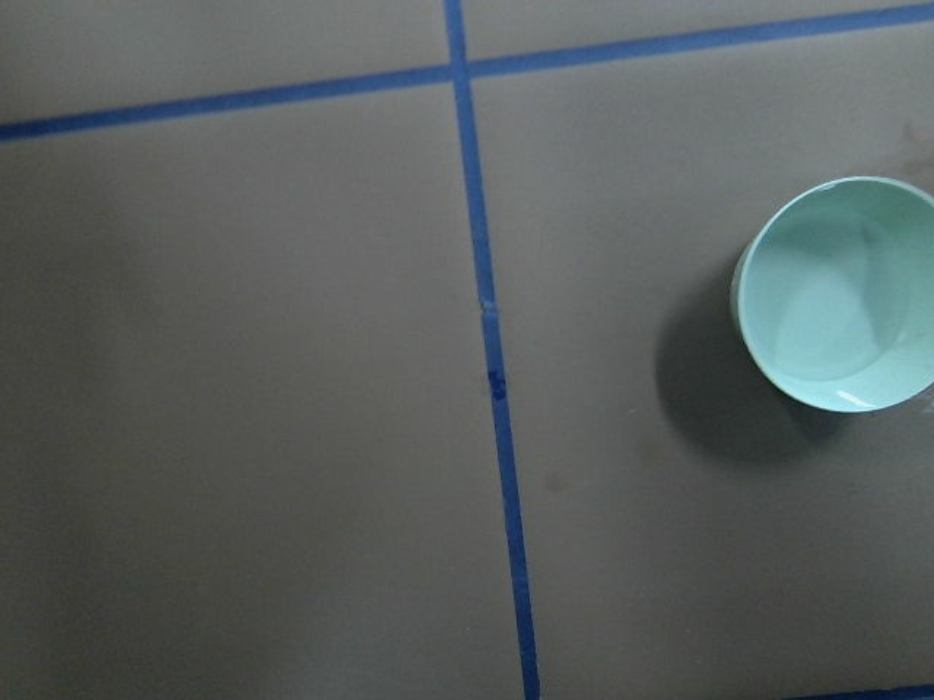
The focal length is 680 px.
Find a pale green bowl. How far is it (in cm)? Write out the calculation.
Pixel: (832, 295)
Endpoints: (832, 181), (832, 410)
Size in pixels = 410 - 181 = 229 px
Physical size ≈ 11.7 cm
Distance from the camera = focal length * physical size / size in pixels = 680 * 11.7 / 229 = 34.7 cm
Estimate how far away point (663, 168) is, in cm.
37.9
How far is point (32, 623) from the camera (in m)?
0.41
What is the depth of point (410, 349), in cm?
39.3
